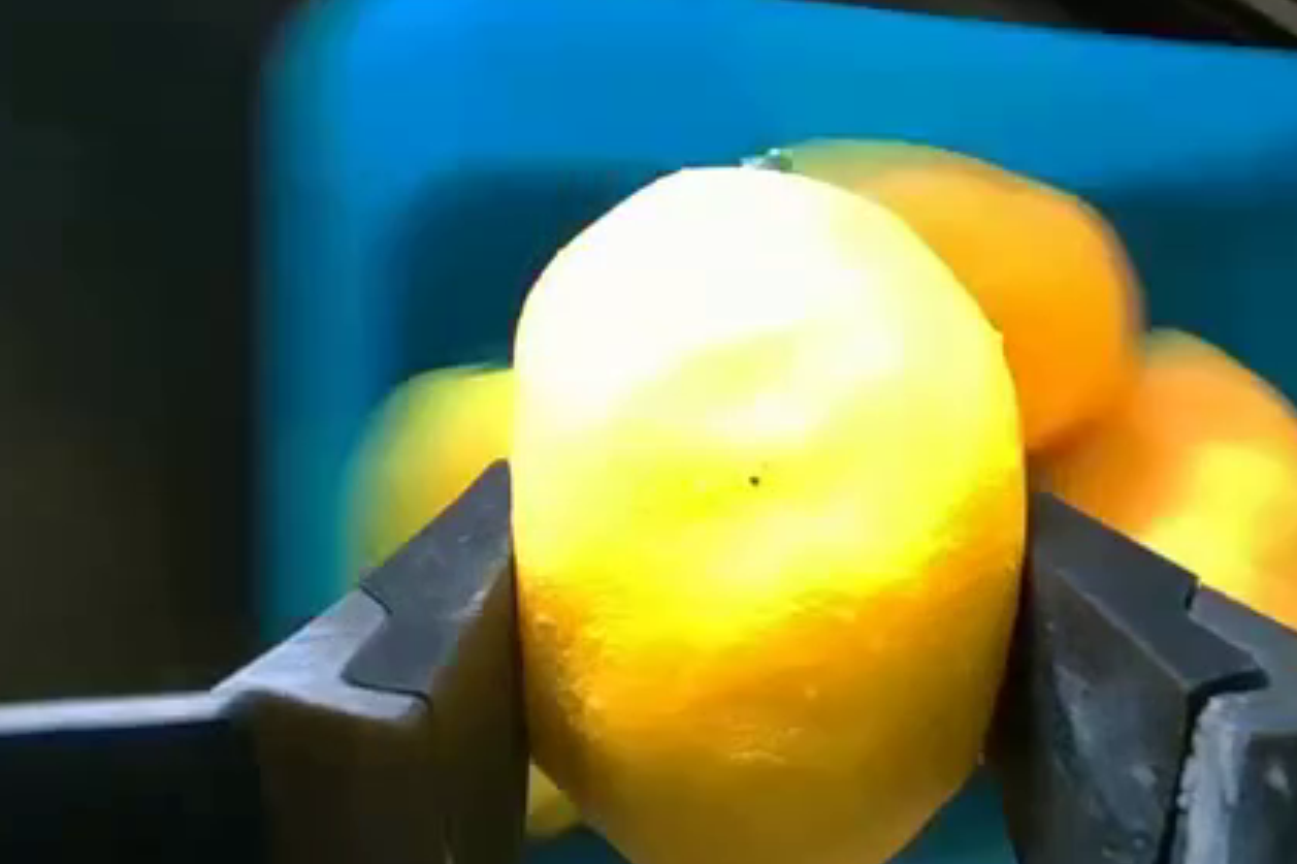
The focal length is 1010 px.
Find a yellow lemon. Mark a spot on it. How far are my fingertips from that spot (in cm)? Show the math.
Where the fingertips would meet: pixel (772, 505), depth ≈ 10.9 cm
Yellow lemon: pixel (769, 503), depth ≈ 7.7 cm
Ahead = object depth - fingertip depth = 7.7 - 10.9 = -3.2 cm
Right of the fingertips ≈ -0.3 cm
Down from the fingertips ≈ -0.6 cm
Distance = √(ahead² + right² + down²) = √((-3.2)² + (-0.3)² + (-0.6)²) = 3.3 cm
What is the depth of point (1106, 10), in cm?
23.0
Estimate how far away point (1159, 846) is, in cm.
6.5
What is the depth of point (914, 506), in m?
0.08
